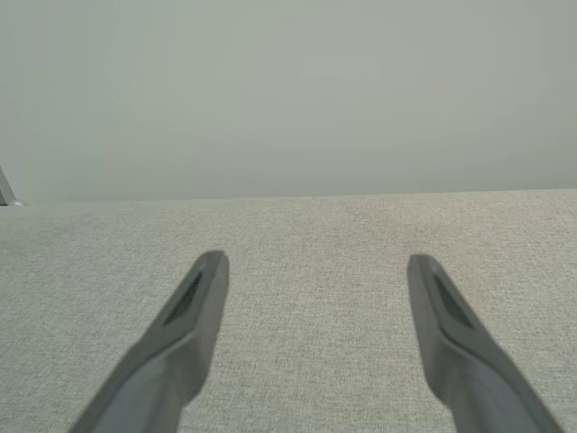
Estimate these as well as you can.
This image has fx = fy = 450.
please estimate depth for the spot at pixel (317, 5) Approximately 23 in
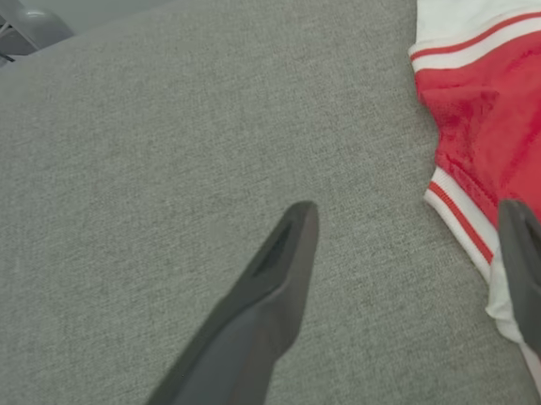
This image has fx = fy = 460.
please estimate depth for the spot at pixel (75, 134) Approximately 11 in
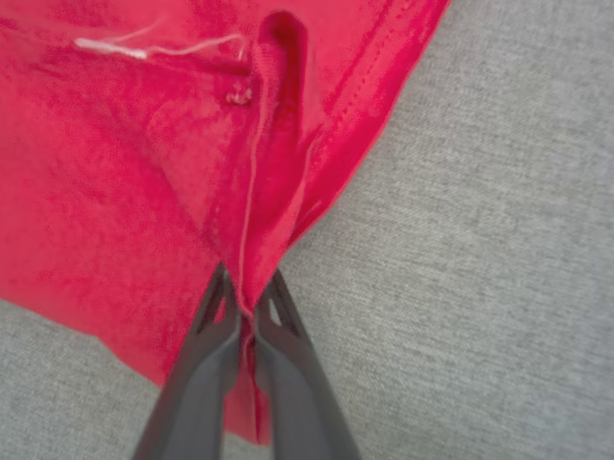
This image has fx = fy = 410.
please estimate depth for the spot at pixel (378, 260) Approximately 5 in
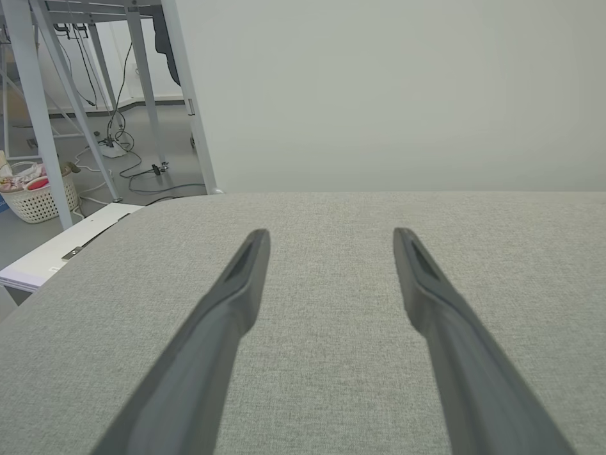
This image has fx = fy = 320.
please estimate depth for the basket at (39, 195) Approximately 48 in
